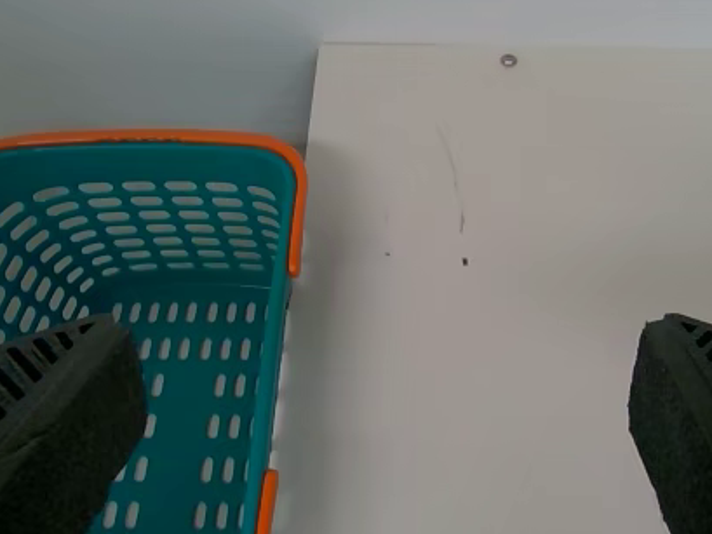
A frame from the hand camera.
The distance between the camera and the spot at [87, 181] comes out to 55.4 cm.
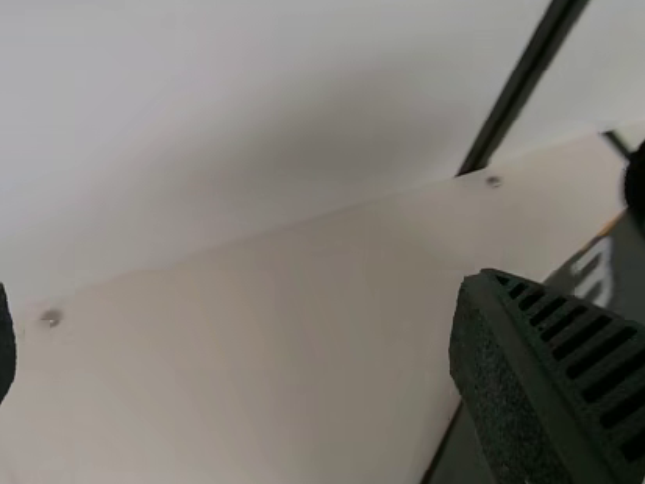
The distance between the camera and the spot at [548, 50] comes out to 50.7 cm.
